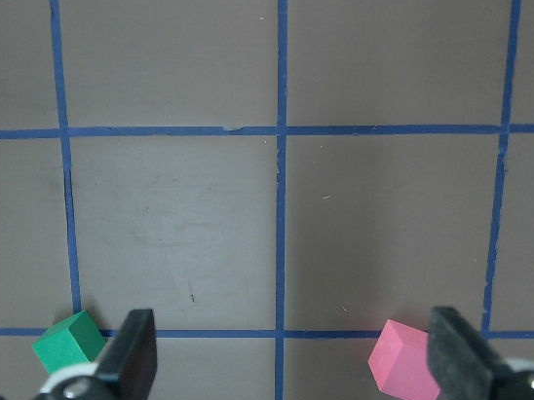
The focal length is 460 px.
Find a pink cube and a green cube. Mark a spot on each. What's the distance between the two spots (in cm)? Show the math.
Pink cube: pixel (404, 364), depth ≈ 46.8 cm
Green cube: pixel (69, 340), depth ≈ 48.3 cm
Offset across the image ≈ 35.1 cm
Depth offset = 48.3 - 46.8 = 1.5 cm
Distance = √(offset across the image² + depth offset²) = √(35.1² + 1.5²) = 35.1 cm
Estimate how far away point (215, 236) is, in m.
0.52
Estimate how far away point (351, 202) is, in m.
0.51
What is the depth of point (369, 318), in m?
0.53
